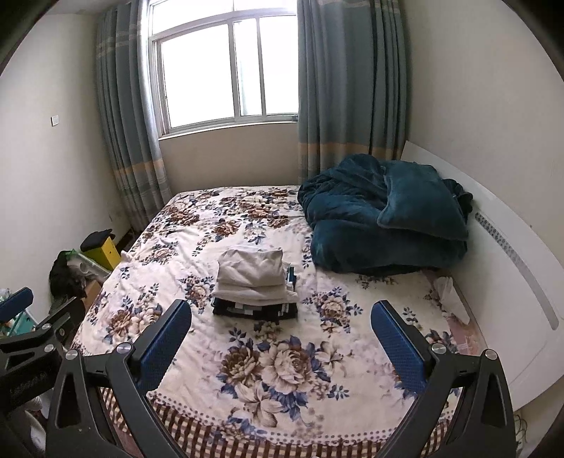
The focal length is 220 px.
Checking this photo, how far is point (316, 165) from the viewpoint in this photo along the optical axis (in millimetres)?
1614

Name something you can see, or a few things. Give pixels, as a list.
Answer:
- white headboard (511, 254)

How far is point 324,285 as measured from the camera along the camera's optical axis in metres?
0.885

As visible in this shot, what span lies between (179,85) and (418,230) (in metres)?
2.124

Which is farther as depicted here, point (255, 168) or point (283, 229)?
point (255, 168)

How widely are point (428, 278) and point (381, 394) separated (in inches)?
24.44

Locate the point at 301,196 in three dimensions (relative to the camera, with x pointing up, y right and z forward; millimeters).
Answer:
(289, 142, 1283)

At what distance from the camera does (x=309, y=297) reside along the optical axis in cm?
84.3

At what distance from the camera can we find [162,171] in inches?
67.19

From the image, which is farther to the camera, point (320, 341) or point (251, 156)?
point (251, 156)

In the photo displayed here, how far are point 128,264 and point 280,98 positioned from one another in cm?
164.8

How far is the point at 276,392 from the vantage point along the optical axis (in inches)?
21.47

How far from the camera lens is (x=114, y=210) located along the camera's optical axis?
1834mm

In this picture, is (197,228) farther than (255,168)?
No

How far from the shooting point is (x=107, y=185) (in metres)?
1.678

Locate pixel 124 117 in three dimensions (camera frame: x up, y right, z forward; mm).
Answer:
(1131, -1363, 1316)

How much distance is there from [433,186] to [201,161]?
68.25 inches

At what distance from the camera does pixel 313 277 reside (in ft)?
3.028
